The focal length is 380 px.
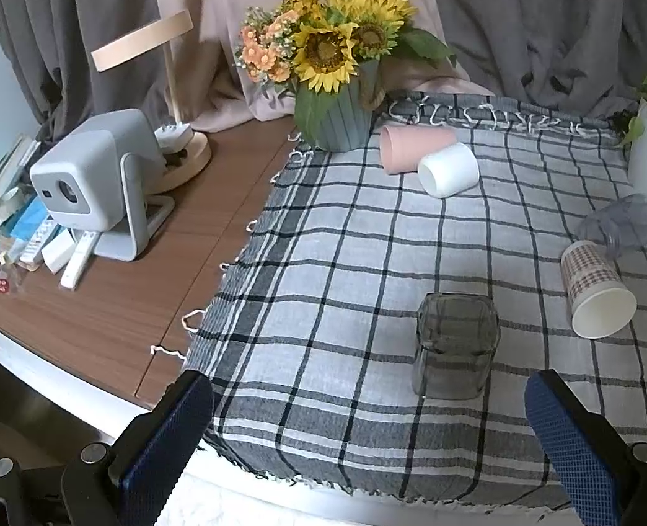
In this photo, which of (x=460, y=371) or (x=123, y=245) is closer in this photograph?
(x=460, y=371)

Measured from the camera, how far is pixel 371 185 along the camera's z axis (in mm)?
544

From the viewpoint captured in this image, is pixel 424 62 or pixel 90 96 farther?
pixel 90 96

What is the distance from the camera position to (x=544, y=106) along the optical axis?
1.912ft

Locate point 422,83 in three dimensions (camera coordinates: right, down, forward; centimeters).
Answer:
(18.1, -34.3, 65.2)

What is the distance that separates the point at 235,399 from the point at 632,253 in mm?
513

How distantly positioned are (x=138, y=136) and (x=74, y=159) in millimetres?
104

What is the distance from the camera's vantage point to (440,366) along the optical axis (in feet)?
0.899

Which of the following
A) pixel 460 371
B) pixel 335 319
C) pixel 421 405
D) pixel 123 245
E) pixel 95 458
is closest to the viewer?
pixel 95 458

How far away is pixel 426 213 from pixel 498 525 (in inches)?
17.57

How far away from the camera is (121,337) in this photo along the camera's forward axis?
0.425 meters

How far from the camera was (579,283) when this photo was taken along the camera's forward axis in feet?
1.036

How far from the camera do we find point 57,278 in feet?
1.726

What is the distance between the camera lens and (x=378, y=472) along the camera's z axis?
28.6 cm

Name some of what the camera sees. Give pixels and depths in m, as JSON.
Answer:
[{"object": "sunflower vase", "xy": [338, 116], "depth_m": 0.564}, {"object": "pink cup", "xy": [411, 144], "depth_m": 0.507}, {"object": "white cup", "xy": [448, 169], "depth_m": 0.467}, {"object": "wooden table", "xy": [95, 316], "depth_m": 0.457}, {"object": "projector", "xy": [95, 178], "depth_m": 0.410}, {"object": "checked cloth", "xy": [348, 241], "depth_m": 0.469}]

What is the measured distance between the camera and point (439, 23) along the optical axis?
1.928ft

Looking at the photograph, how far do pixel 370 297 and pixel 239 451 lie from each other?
0.699ft

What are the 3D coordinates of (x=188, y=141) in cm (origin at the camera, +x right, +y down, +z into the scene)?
(-26.4, -23.1, 67.9)
